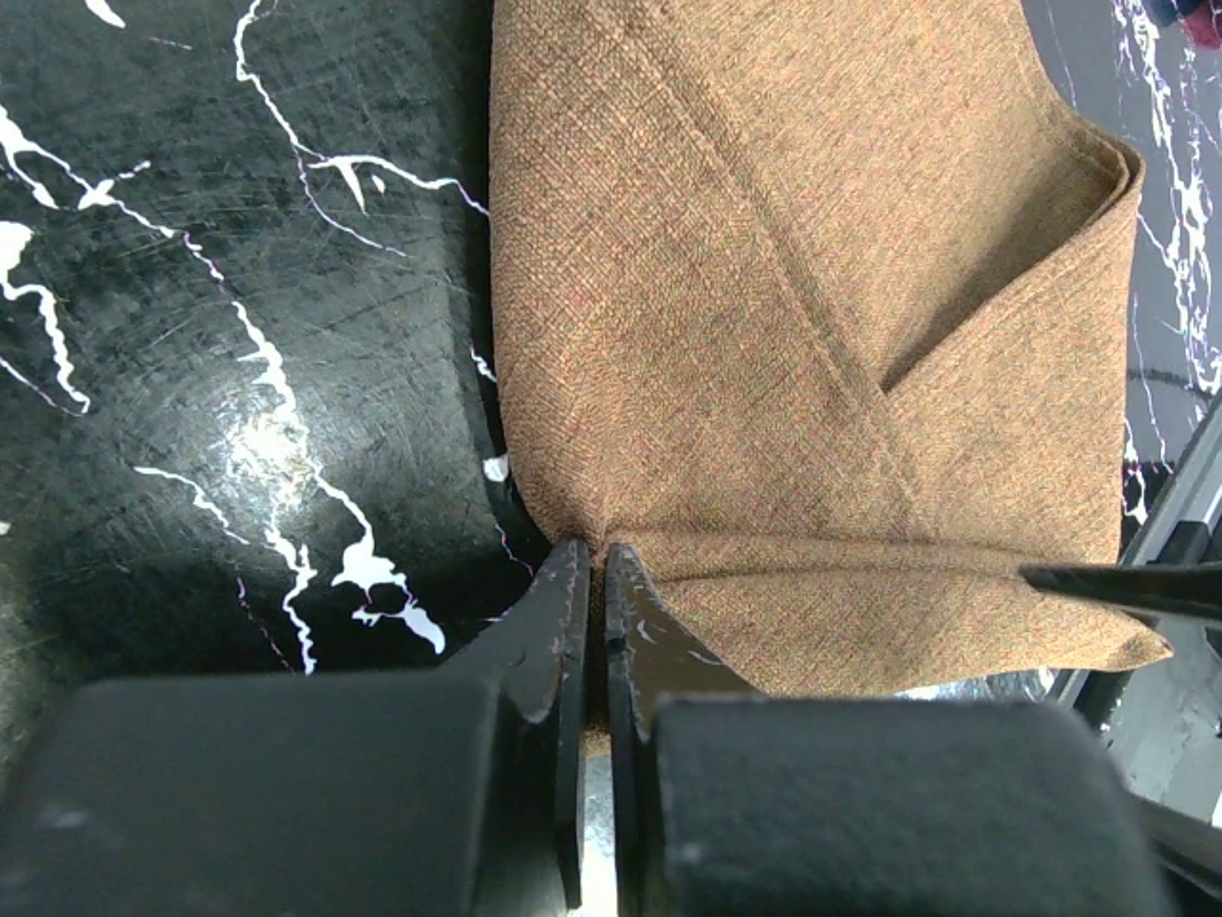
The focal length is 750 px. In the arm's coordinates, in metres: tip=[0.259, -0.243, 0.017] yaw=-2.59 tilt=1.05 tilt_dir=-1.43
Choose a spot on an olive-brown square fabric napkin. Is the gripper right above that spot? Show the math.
Olive-brown square fabric napkin: pixel (764, 325)
Going straight down, the gripper lands at: (604, 562)
Gap right in the picture ≈ 0.041 m
Gap up in the picture ≈ 0.053 m
Picture right, in the arm's axes = (cos(yaw), sin(yaw)) = (cos(-2.59), sin(-2.59)) = (-0.852, -0.524)
Picture up, in the arm's axes = (-sin(yaw), cos(yaw)) = (0.524, -0.852)
Move = gap right * picture right + gap up * picture up = 0.041 * (-0.852, -0.524) + 0.053 * (0.524, -0.852) = (-0.007, -0.067) m
New position = tip + move = (0.259, -0.243) + (-0.007, -0.067) = (0.252, -0.310) m
Distance to move = sqrt((-0.007)^2 + (-0.067)^2) = 0.067 m
Lined up (within 0.02 m)? 0.067 >= 0.02, so no
